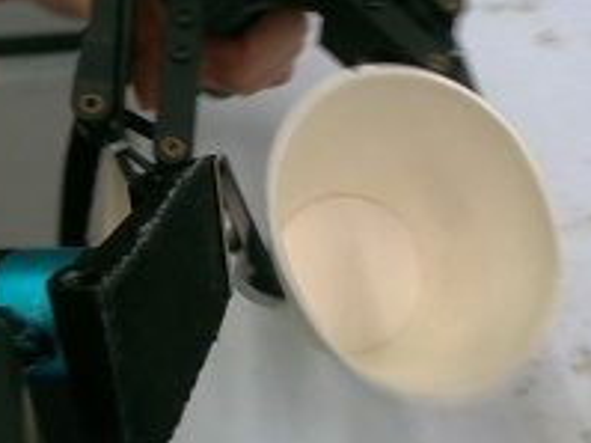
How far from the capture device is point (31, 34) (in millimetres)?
1406

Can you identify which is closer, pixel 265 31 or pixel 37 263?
pixel 37 263

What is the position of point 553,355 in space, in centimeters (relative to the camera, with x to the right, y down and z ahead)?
(10.3, 5.3, 24.4)

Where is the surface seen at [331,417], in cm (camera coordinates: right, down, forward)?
(1.4, 7.3, 24.0)

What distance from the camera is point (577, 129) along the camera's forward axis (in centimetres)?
32.3

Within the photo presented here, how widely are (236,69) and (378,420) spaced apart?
0.444ft

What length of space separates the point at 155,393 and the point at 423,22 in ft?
0.49

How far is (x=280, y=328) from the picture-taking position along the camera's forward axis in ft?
0.87

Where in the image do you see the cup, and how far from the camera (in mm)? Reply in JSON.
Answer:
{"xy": [408, 257], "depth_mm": 183}

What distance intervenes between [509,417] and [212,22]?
171 mm

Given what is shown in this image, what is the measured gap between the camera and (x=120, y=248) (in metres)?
0.08

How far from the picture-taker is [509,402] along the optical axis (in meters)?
0.23

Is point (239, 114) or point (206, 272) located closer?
point (206, 272)

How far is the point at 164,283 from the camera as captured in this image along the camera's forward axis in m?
0.09

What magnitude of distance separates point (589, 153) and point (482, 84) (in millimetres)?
73

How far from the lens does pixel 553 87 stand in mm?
346

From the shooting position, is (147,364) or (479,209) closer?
(147,364)

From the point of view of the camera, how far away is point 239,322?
0.27 m
